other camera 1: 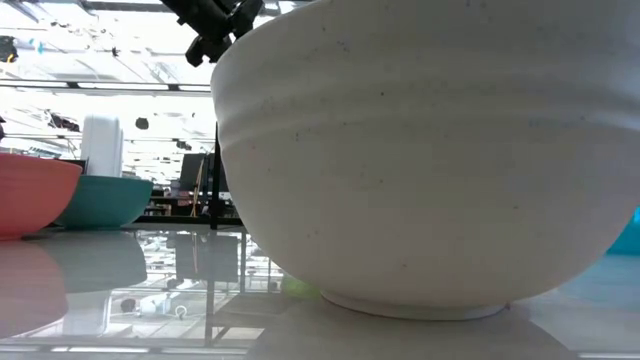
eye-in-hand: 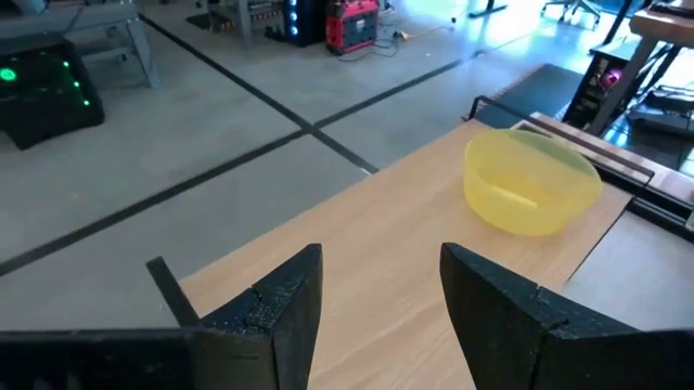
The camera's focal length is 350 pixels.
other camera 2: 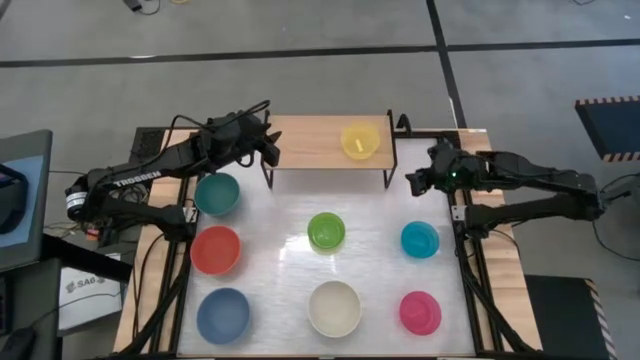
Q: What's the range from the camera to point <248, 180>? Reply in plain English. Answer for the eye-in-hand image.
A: Its depth is about 184.1 cm.
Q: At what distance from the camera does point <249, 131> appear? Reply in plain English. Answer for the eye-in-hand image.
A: 216.8 cm from the camera.
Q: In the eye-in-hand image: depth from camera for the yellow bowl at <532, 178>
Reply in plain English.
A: 37.0 cm, roughly.
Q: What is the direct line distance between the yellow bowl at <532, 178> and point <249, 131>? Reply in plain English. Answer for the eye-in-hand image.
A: 201.2 cm
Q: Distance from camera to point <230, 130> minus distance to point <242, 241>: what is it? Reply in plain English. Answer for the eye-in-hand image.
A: By about 62.6 cm.
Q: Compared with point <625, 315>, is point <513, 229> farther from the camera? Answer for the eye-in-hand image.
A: no
